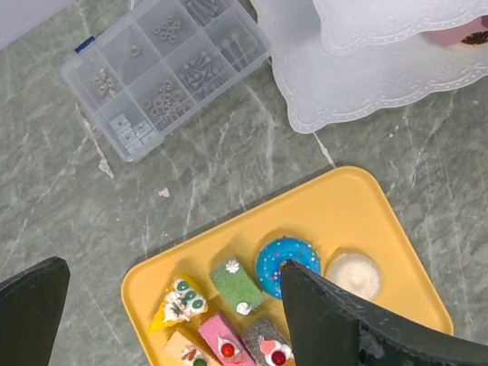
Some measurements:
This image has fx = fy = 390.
Suppose the image is mirrored across its horizontal midline. Is the white round pastry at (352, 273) then right or left of centre?
right
If arms enter from the left and right edges of the photo and the nearer arm always does the grasp, should the left arm take the white round pastry?
no
